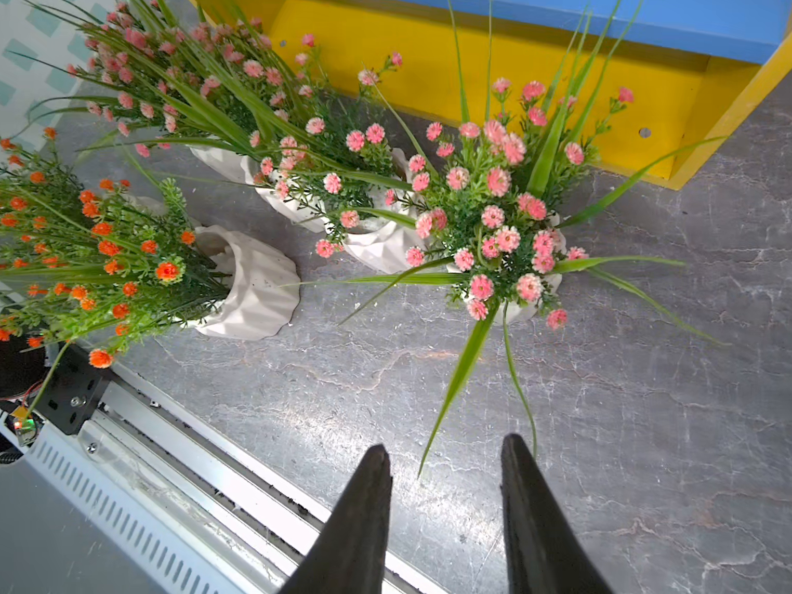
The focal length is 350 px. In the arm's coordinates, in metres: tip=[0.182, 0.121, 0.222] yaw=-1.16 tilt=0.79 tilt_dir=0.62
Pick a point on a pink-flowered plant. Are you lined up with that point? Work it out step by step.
Pink-flowered plant: at (497, 214)
Spot straight below the gripper: (489, 417)
Offset right in the image: about 0.017 m
Offset up in the image: about 0.094 m
Image right, in the arm's axes = (cos(yaw), sin(yaw)) = (cos(-1.16), sin(-1.16)) = (0.399, -0.917)
Image up, in the arm's axes = (-sin(yaw), cos(yaw)) = (0.917, 0.399)
Move = offset right * image right + offset up * image up = 0.017 * (0.399, -0.917) + 0.094 * (0.917, 0.399) = (0.093, 0.022) m
Goal = tip + move = (0.182, 0.121) + (0.093, 0.022) = (0.275, 0.143) m
Length of the move = sqrt(0.093^2 + 0.022^2) = 0.096 m
Lined up (within 0.02 m)? 0.096 >= 0.02, so no
